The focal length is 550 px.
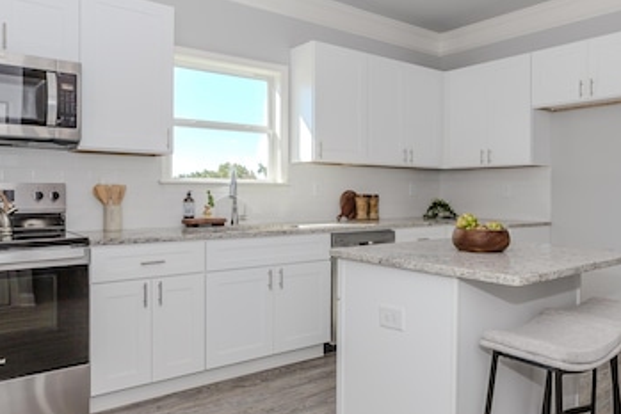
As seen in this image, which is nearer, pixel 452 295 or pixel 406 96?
pixel 452 295

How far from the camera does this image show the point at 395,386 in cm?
212

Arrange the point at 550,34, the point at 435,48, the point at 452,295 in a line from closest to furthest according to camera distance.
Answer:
the point at 452,295
the point at 550,34
the point at 435,48

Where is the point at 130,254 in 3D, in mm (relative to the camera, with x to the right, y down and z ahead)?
(-933, 250, 2974)

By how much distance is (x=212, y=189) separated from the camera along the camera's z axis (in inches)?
155

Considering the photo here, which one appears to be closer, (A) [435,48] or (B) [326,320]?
(B) [326,320]

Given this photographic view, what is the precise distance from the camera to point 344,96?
4.27 m

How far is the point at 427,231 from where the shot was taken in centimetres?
424

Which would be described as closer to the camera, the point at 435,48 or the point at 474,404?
the point at 474,404

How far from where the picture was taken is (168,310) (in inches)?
122

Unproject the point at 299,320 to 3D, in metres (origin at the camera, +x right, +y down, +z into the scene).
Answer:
(-0.06, 0.75, 3.64)

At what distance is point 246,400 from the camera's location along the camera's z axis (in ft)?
10.1

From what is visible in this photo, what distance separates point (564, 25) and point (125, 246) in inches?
144

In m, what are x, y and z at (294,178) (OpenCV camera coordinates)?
(-0.11, -0.23, 4.35)

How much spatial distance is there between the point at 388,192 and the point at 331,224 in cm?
112

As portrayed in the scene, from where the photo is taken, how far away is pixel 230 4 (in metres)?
3.94

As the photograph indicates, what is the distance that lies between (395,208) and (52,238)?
122 inches

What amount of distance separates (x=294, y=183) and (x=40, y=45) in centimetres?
200

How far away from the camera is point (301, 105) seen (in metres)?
4.21

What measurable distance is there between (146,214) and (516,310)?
2.44 m

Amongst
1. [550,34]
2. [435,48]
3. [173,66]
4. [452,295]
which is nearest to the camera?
[452,295]

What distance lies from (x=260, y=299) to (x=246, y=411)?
2.35ft

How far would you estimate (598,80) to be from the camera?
12.6ft
